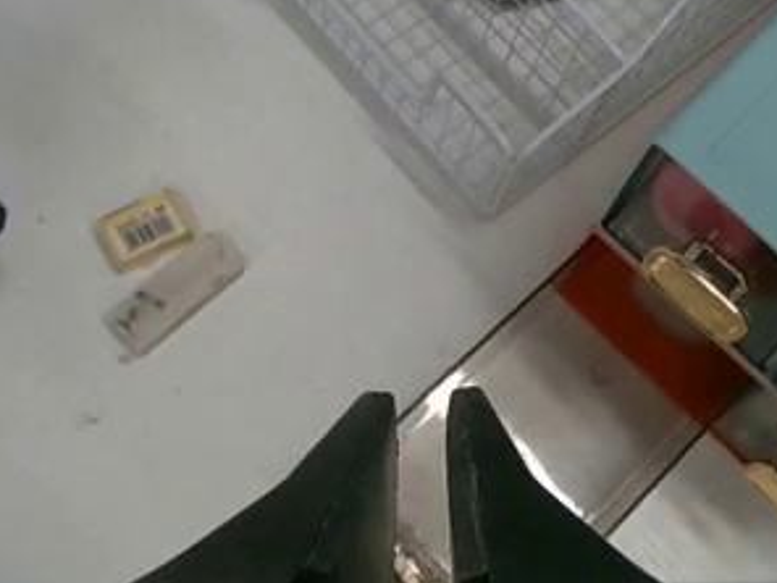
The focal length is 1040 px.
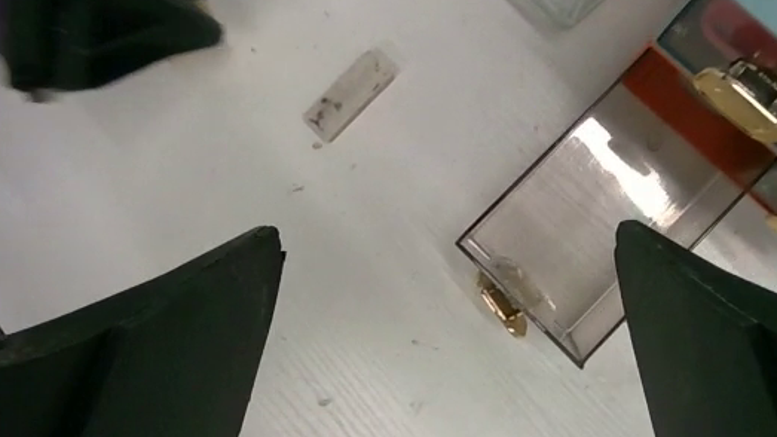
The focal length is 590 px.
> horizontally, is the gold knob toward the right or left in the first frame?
right
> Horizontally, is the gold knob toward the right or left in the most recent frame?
right
